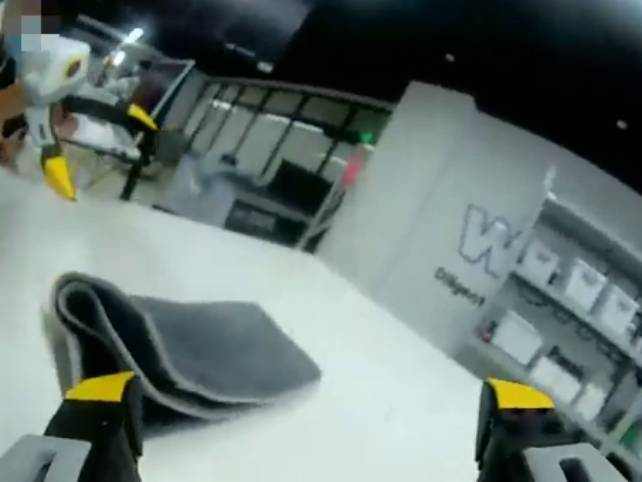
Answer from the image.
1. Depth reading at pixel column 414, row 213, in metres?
2.6
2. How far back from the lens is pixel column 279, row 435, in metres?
0.3
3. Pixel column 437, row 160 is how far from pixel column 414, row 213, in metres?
0.5
